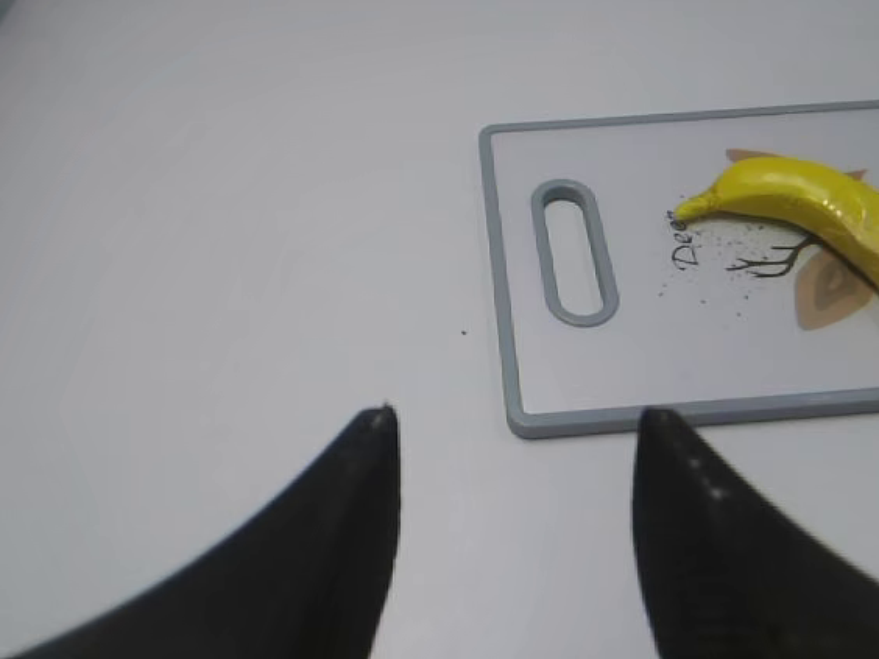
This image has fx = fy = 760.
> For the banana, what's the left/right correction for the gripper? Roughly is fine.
Estimate: 17 cm right.
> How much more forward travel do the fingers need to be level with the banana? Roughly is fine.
That'd be 32 cm.
